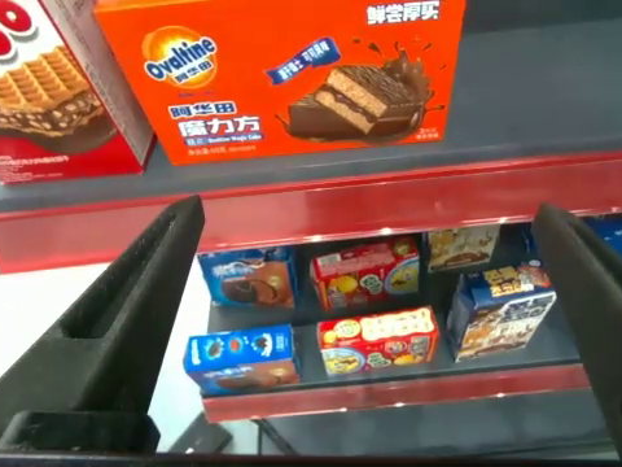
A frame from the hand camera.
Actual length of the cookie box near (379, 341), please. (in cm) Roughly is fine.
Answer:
The object referred to as the cookie box near (379, 341) is roughly 15 cm long.
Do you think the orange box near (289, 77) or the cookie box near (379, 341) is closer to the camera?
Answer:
Measured from the camera, the closer of the orange box near (289, 77) and the cookie box near (379, 341) is the orange box.
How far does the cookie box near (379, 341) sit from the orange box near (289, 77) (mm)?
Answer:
The direct distance between the orange box near (289, 77) and the cookie box near (379, 341) works out to 397 mm.
